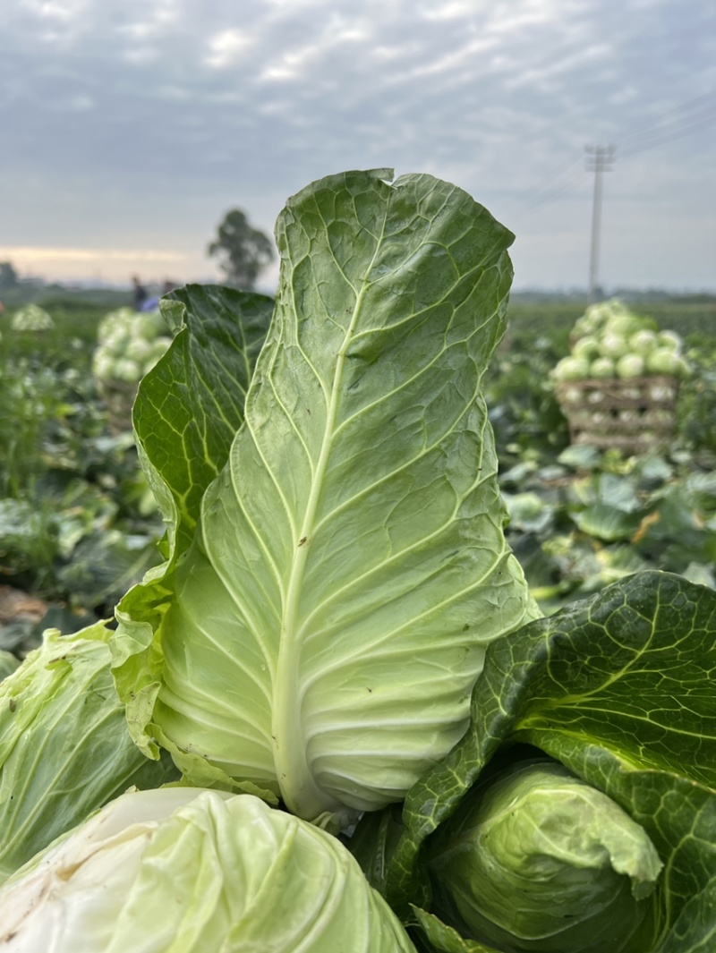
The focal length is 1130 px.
(1) How long does the white leaf midrib measure from end to end (centimetres)?
Solution: At its longest, the white leaf midrib measures roughly 28.0cm.
(2) Depth estimate for the pointed green cabbage @ (x=342, y=518), please. Measure in centimetres.
Solution: Measured from the camera, the pointed green cabbage @ (x=342, y=518) is 51.8cm away.
(3) Sanity check: how long is the pointed green cabbage @ (x=342, y=518) really (centimetres)?
Solution: Lengthwise, the pointed green cabbage @ (x=342, y=518) comes in at around 29.0cm.
